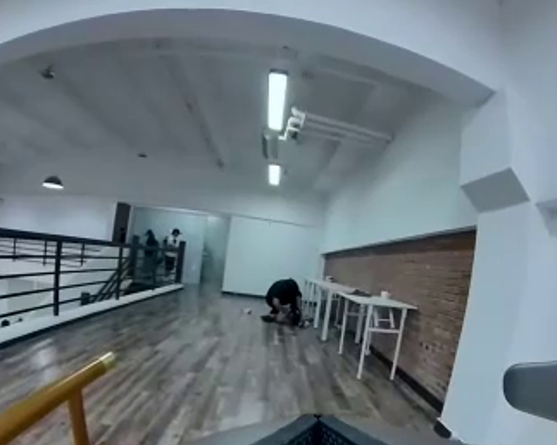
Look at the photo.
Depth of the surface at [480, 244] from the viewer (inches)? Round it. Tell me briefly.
From the lens, the surface at [480, 244] is about 52 in away.
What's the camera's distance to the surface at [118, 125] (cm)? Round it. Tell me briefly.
The surface at [118, 125] appears at a camera distance of 491 cm.
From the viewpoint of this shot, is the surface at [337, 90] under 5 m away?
Yes
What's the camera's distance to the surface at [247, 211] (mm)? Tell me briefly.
The surface at [247, 211] is at a depth of 5787 mm.
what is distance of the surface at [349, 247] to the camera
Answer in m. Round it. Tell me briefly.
The camera sees the surface at [349, 247] at a depth of 4.20 m.
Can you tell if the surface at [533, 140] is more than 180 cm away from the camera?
No
